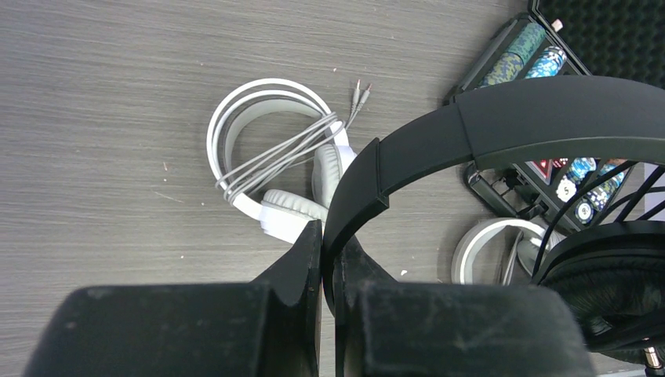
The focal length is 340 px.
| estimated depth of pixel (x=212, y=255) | 44.9 centimeters |
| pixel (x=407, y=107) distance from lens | 53.0 centimeters |
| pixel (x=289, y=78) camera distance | 48.3 centimeters |
